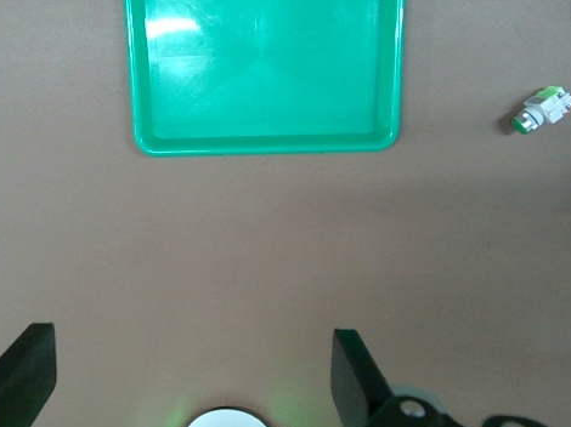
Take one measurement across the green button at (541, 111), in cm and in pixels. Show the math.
True size ≈ 4.1 cm
Opposite edges: (533, 94), (548, 123)
Size in the image = √((548 - 533)² + (123 - 94)²) = 33 px
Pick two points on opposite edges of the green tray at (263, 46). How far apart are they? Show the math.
True size ≈ 33.9 cm
Opposite edges: (128, 57), (402, 42)
Size in the image = √((402 - 128)² + (57 - 42)²) = 274 px
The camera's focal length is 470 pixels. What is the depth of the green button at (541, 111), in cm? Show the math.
Depth = focal length · true size / size in the image = 470 · 4.1 / 33 = 58.4 cm
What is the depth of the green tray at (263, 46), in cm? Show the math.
Depth = focal length · true size / size in the image = 470 · 33.9 / 274 = 58.1 cm
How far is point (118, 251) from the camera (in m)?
0.67
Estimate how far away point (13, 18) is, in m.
0.60
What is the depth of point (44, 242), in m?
0.68
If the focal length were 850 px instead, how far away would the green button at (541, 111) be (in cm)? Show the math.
Depth = focal length · true size / size in the image = 850 · 4.1 / 33 = 105.6 cm
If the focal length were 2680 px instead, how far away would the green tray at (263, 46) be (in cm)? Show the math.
Depth = focal length · true size / size in the image = 2680 · 33.9 / 274 = 331.6 cm
